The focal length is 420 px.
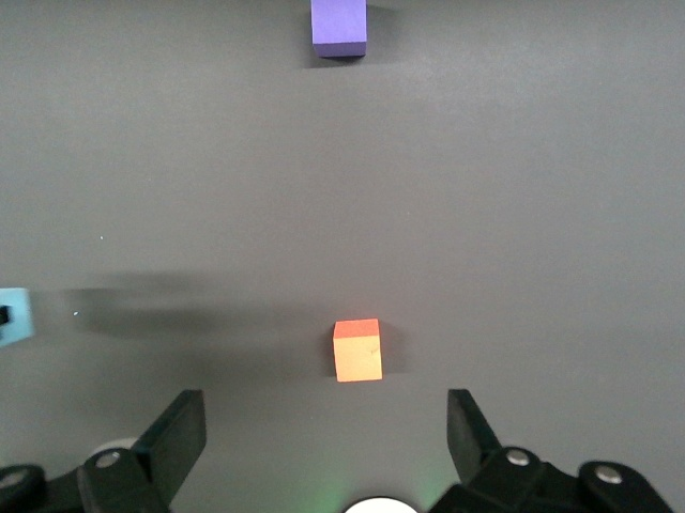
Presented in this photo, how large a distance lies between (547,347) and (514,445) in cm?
16.4

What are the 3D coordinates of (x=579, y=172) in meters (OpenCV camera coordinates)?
(0.309, -0.113, 0.543)

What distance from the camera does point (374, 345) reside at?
544 mm

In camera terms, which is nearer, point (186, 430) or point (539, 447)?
point (186, 430)

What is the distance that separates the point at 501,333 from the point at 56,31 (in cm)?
72.1

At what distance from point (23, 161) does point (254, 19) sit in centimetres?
37.2

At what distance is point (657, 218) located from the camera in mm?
551

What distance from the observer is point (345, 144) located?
546 mm

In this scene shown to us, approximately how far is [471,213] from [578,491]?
0.488m

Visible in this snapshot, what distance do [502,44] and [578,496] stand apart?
0.546m

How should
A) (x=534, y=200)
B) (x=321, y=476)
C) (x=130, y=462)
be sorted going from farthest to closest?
(x=321, y=476) > (x=534, y=200) > (x=130, y=462)

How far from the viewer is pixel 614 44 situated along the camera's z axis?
509mm

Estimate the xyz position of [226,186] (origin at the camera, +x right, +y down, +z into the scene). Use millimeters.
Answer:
(-162, -98, 563)

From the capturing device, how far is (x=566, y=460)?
632 mm

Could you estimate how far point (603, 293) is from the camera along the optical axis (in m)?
0.575

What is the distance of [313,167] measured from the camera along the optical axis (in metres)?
0.553

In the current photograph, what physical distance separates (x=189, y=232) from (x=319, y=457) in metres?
0.398

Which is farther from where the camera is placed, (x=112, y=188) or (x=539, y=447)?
(x=539, y=447)

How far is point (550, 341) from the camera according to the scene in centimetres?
59.3

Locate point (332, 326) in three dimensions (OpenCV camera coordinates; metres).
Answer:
(-0.019, 0.099, 0.600)

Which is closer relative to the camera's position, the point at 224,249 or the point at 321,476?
the point at 224,249

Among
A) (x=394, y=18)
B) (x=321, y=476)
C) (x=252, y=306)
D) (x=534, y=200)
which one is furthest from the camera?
(x=321, y=476)

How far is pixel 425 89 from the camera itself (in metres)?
0.528
